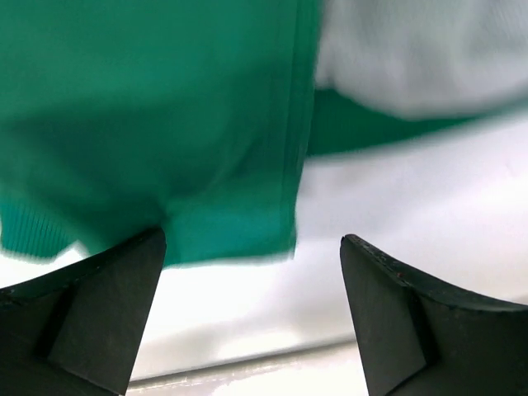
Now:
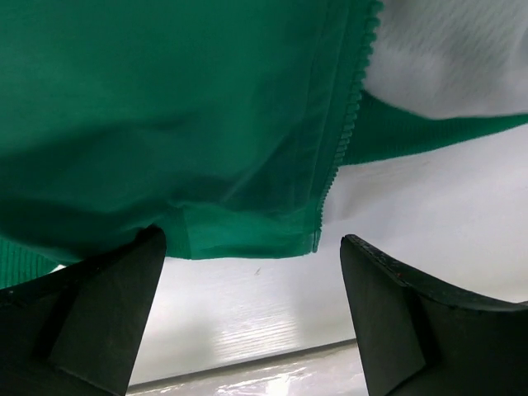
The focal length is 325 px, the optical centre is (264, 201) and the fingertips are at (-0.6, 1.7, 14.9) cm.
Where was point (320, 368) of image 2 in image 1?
[318, 367]
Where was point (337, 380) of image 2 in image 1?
[336, 380]
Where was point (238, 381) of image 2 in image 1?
[238, 379]
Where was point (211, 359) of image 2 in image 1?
[214, 355]
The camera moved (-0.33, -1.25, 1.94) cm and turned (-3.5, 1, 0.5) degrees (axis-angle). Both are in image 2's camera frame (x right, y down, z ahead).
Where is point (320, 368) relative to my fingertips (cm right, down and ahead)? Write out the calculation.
Same point in image 1: (318, 367)
Lens distortion: small
With the camera's turn undone = (318, 367) rotated by (3.5, -1, -0.5) degrees = (312, 342)
Disparity in y = 342 - 368 = -26 px
Pixels from centre = 342 - 201 = 141 px
Depth = (focal length * move down - pixels from centre * move ahead) / disparity = (325 * (-1.25) - 141 * 1.94) / (-26) = (-406.25 - 273.54) / (-26) = -679.79 / (-26) = 26.1 cm
Right of the camera ≈ 4.6 cm
Down from the camera ≈ 13.5 cm
Offset = (right, down, depth) - fingertips = (4.6, 13.5, 26.1) - (-0.6, 1.7, 14.9) = (5.2, 11.8, 11.2) cm
Is that point where the fingertips would close? no
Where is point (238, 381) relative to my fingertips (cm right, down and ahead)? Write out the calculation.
Same point in image 1: (238, 379)
Lens distortion: small
With the camera's turn undone = (238, 379) rotated by (3.5, -1, -0.5) degrees = (235, 354)
Disparity in y = 354 - 381 = -27 px
Pixels from centre = 354 - 201 = 153 px
Depth = (focal length * move down - pixels from centre * move ahead) / disparity = (325 * (-1.25) - 153 * 1.94) / (-27) = (-406.25 - 296.82) / (-27) = -703.07 / (-27) = 26.0 cm
Right of the camera ≈ -2.1 cm
Down from the camera ≈ 14.6 cm
Offset = (right, down, depth) - fingertips = (-2.1, 14.6, 26.0) - (-0.6, 1.7, 14.9) = (-1.5, 12.9, 11.1) cm
Is that point where the fingertips would close? no
